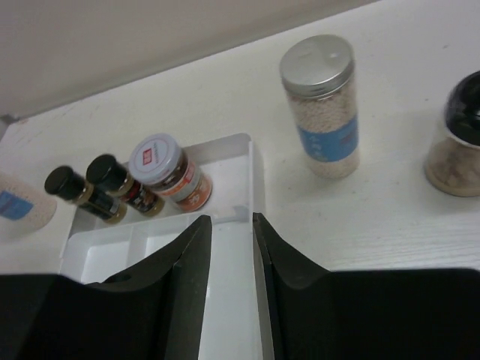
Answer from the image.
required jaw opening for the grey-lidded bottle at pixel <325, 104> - 57mm.
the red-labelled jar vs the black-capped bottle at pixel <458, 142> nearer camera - The black-capped bottle.
